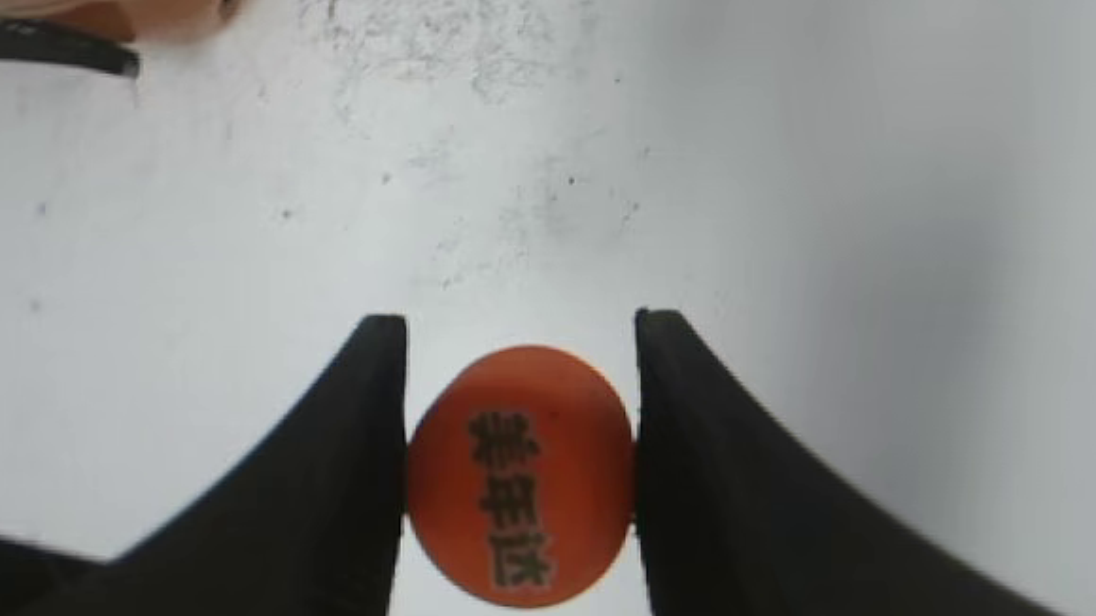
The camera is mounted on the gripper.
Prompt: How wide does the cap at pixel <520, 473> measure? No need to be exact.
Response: About 1 inch

